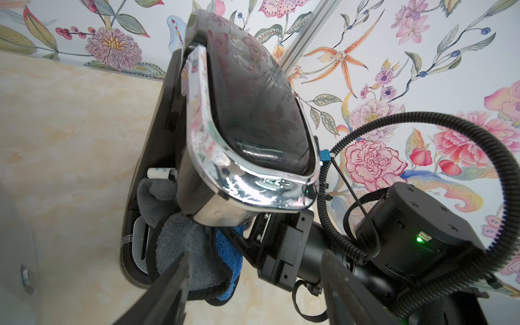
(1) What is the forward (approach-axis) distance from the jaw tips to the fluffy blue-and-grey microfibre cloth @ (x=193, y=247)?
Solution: Approximately 5.5 centimeters.
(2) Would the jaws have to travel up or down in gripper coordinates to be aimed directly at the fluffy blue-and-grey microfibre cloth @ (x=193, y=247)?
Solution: Go down.
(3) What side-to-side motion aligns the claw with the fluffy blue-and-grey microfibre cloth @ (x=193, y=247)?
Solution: Should be 6.0 centimeters left.
